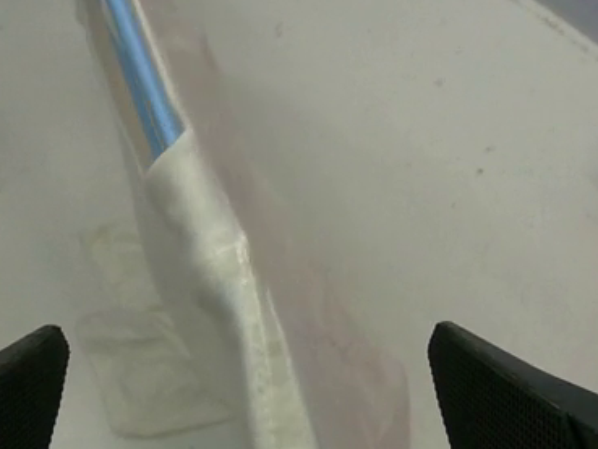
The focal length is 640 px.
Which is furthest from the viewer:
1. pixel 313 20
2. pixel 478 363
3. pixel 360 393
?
pixel 313 20

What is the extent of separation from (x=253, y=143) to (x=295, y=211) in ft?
0.29

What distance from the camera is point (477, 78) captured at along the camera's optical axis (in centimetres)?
68.9

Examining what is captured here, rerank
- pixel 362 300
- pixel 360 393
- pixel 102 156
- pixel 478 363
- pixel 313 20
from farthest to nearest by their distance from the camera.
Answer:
pixel 313 20 > pixel 102 156 > pixel 362 300 > pixel 360 393 > pixel 478 363

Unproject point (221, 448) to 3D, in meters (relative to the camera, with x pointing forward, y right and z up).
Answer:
(0.528, -0.066, -0.188)

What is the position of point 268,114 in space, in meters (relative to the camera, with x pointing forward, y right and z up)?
(0.667, -0.033, 0.114)

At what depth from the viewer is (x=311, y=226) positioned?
0.61 m

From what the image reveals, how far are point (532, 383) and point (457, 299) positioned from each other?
49.7 cm

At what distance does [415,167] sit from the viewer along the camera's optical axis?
0.64m

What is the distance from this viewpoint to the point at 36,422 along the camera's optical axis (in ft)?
0.39

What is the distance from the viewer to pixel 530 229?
2.027ft

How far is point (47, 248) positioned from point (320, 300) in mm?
263

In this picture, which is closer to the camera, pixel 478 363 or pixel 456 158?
pixel 478 363

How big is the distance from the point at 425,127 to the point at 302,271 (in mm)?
202

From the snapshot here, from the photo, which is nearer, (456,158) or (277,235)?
(277,235)

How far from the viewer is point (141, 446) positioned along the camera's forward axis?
526 mm

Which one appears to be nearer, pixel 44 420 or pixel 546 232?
pixel 44 420

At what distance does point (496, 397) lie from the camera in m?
0.11

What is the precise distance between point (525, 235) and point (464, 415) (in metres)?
0.52

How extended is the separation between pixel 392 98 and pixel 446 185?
0.11 meters

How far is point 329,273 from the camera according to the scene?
596 mm

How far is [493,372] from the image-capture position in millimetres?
111

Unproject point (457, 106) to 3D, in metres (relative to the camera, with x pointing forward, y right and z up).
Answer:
(0.674, 0.163, 0.122)
